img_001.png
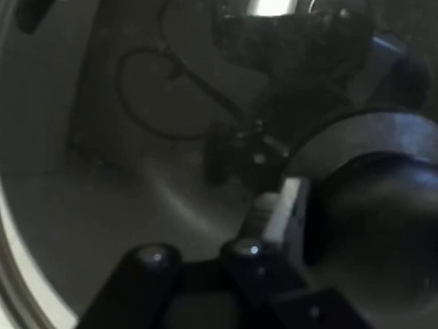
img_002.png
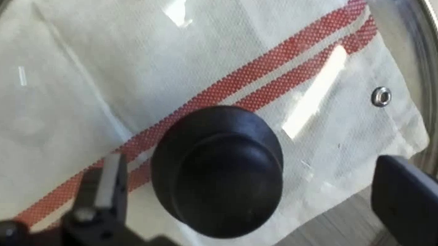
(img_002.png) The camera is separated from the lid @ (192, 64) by 22.1 cm.
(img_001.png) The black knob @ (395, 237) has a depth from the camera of 14.8 cm.
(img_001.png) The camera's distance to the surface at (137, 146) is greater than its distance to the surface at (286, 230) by 7.0 cm.
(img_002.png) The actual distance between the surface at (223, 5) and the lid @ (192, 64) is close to 3.2 cm.
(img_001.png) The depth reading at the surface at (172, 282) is 11.3 cm.
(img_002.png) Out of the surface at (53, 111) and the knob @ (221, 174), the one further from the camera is the surface at (53, 111).
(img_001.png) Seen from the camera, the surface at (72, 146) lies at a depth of 20.3 cm.
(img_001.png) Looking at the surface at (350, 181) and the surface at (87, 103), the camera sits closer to the surface at (350, 181).
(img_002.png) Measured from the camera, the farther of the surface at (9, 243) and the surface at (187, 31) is the surface at (187, 31).
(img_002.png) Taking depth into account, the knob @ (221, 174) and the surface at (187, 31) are 7.7 cm apart.
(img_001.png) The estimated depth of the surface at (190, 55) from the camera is 19.2 cm.
